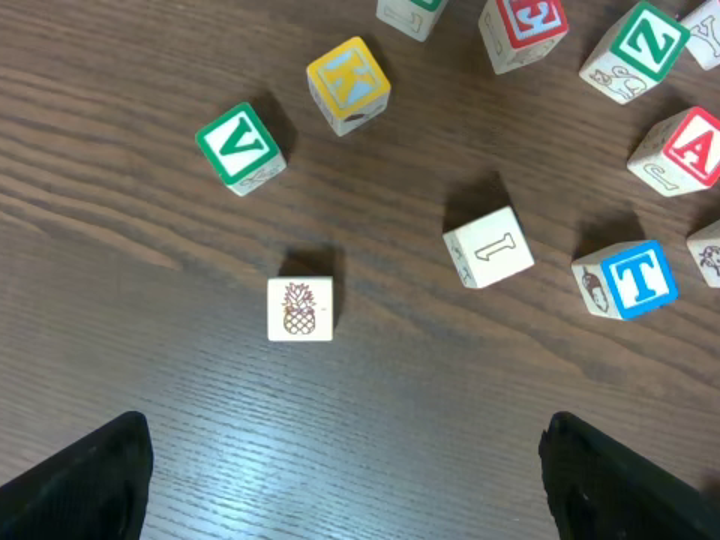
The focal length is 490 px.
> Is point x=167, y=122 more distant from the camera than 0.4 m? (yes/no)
No.
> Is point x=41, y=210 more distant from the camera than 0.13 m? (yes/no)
Yes.
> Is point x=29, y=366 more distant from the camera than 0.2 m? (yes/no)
Yes.
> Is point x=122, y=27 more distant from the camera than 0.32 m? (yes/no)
No.
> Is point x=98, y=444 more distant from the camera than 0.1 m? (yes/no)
No.
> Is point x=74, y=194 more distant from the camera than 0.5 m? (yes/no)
No.
